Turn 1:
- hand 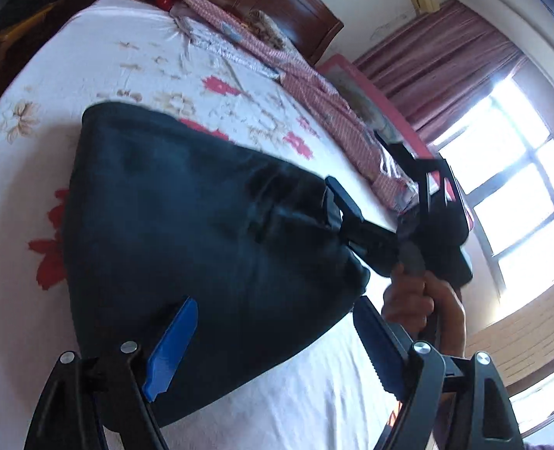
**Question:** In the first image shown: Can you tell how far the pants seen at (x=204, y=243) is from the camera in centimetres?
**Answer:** ~16.2 centimeters.

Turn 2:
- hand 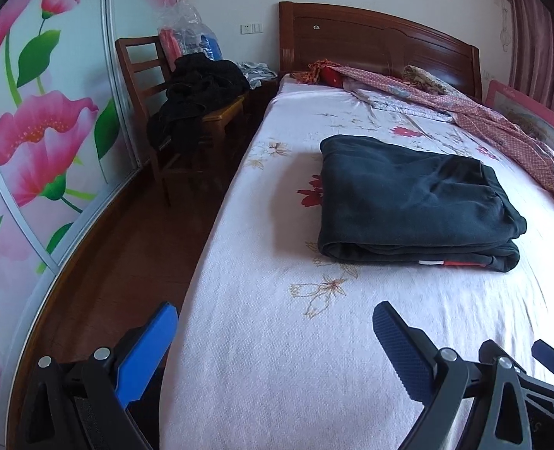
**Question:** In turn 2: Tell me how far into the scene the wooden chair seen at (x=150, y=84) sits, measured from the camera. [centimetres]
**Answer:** ~90.8 centimeters.

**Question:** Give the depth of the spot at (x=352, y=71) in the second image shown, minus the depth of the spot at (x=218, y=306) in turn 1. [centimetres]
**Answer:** 93.3 centimeters.

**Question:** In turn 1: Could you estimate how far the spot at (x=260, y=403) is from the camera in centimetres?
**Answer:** ~16.1 centimeters.

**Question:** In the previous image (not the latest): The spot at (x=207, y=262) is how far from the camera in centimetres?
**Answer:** ~15.5 centimeters.

